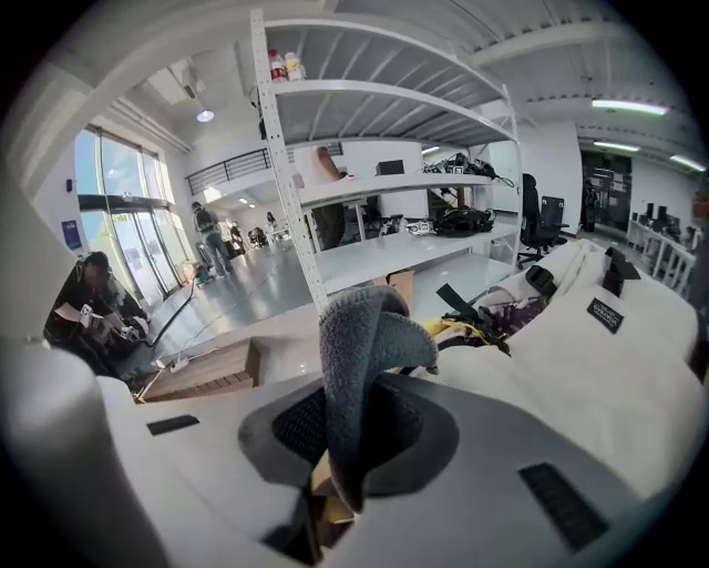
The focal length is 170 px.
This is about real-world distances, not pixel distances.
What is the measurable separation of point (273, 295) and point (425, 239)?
1.52 metres

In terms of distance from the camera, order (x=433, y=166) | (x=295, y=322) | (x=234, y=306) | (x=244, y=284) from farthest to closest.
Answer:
(x=244, y=284), (x=234, y=306), (x=295, y=322), (x=433, y=166)

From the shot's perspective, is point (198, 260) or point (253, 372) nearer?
point (253, 372)

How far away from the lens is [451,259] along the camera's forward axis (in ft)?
5.99

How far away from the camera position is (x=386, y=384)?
81 mm

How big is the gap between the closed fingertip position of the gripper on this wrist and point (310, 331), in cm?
139.4

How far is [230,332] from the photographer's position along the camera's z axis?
1199 millimetres

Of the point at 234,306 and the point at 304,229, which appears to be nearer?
the point at 304,229

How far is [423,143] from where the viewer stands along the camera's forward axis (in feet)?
3.90

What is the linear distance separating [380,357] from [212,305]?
2.56 metres

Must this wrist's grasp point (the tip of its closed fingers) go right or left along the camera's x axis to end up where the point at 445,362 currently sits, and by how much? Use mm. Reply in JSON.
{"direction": "right", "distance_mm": 90}

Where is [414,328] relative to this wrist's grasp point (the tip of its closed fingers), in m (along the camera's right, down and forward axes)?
(0.043, -0.029, -0.014)

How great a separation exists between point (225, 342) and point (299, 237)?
1.26 m

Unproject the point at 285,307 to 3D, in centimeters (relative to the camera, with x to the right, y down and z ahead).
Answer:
(-58.8, 17.0, 137.3)

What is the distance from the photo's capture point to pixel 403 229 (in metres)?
1.63

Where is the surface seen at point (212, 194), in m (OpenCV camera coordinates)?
(-4.711, -3.110, 4.143)

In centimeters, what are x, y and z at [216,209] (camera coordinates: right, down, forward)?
(-441.7, -254.6, 420.0)

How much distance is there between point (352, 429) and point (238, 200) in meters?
6.42

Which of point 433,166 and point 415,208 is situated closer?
point 433,166

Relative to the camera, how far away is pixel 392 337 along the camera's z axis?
8.8cm

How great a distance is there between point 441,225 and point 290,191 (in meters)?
1.04

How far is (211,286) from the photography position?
8.621ft

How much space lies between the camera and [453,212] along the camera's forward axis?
3.597 ft

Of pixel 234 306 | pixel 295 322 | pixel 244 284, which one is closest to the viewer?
pixel 295 322

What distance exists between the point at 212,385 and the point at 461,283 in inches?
85.43

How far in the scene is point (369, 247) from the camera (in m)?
1.06

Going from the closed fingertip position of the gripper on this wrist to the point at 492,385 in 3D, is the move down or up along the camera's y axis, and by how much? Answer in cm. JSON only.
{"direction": "down", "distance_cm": 2.1}
